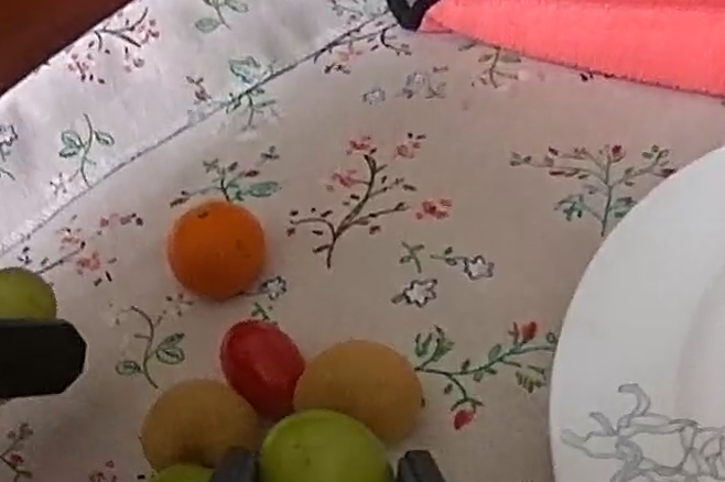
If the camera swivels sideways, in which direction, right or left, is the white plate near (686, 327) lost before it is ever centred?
left
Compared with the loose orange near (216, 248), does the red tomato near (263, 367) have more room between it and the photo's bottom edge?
no
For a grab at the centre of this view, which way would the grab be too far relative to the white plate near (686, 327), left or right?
left
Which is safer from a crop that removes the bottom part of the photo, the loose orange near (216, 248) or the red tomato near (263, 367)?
the loose orange
